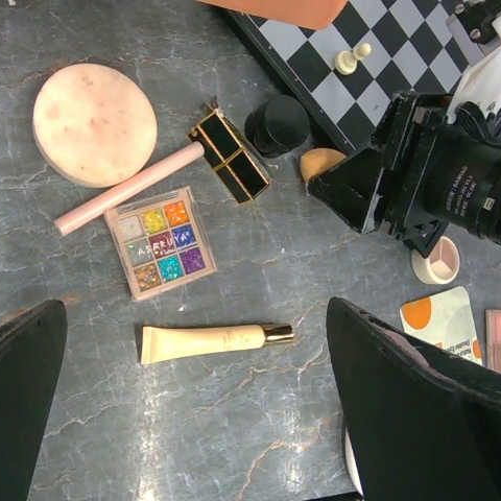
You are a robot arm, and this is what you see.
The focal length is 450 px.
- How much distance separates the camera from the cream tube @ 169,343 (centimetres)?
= 33.3
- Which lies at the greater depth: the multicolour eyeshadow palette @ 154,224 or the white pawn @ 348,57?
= white pawn
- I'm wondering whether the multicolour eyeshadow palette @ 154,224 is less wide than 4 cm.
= nope
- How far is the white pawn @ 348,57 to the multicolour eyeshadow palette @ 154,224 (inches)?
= 9.1
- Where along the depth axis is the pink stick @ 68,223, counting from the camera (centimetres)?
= 31.2
